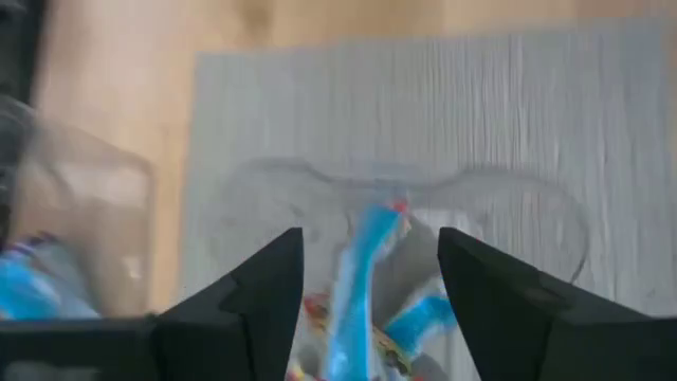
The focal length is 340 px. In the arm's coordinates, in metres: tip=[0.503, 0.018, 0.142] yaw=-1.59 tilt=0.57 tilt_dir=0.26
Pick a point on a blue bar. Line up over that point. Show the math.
Blue bar: at (364, 277)
Going straight down, the gripper lands at: (383, 250)
Offset right in the image ≈ -0.012 m
Offset up in the image ≈ -0.017 m
Image right, in the arm's axes = (cos(yaw), sin(yaw)) = (cos(-1.59), sin(-1.59)) = (-0.019, -1.000)
Image up, in the arm's axes = (-sin(yaw), cos(yaw)) = (1.000, -0.019)
Move = offset right × image right + offset up × image up = -0.012 × (-0.019, -1.000) + (-0.017) × (1.000, -0.019) = (-0.017, 0.012) m
Target = tip + move = (0.503, 0.018) + (-0.017, 0.012) = (0.486, 0.030) m
Distance to move = √((-0.017)² + 0.012²) = 0.021 m
Lined up before the move (within 0.02 m)? 0.021 ≥ 0.02, so no
